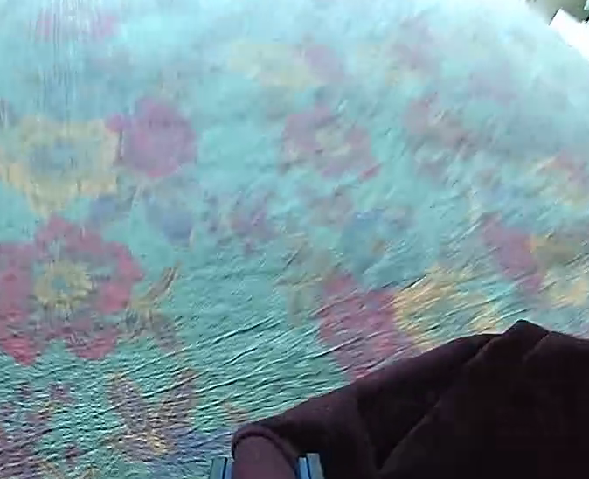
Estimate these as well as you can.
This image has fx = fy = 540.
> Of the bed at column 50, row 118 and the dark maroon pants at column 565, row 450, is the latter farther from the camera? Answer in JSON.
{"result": false}
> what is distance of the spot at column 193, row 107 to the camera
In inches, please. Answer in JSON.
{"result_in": 12.0}
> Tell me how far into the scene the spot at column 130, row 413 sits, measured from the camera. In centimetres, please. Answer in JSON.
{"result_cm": 17.1}
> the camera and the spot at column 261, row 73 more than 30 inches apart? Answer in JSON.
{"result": false}
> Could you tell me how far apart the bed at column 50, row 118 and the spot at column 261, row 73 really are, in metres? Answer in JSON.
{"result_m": 0.150}
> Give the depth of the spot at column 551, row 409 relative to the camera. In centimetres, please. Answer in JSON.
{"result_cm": 17.4}
